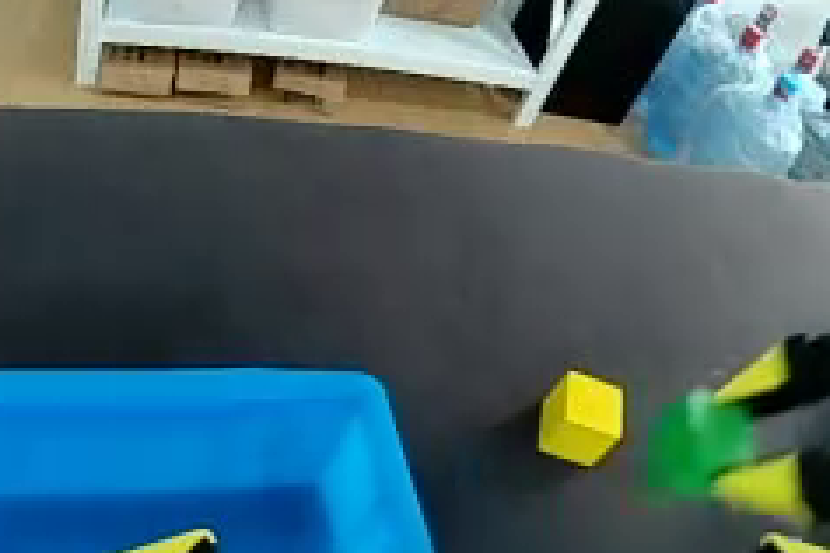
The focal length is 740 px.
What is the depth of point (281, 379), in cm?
23.9
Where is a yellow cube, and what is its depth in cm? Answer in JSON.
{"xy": [579, 418], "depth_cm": 33.4}
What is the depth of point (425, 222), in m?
0.422
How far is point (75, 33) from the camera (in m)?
1.477
